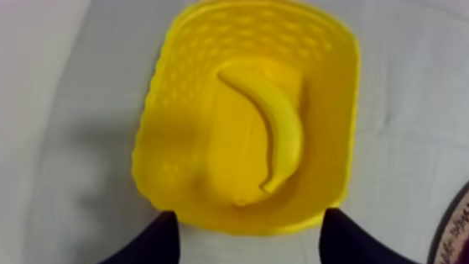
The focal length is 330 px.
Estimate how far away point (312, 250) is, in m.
0.372
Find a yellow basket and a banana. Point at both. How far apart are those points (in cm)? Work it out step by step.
Yellow basket: at (152, 126), depth ≈ 30.9 cm
Banana: at (278, 134), depth ≈ 39.4 cm
Gap in the image plane ≈ 13.1 cm
Depth gap = 39.4 − 30.9 = 8.5 cm
Total distance = √(gap in the image plane² + depth gap²) = √(13.1² + 8.5²) = 15.6 cm
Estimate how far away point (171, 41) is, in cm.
30.7
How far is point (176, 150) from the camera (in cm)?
36.8
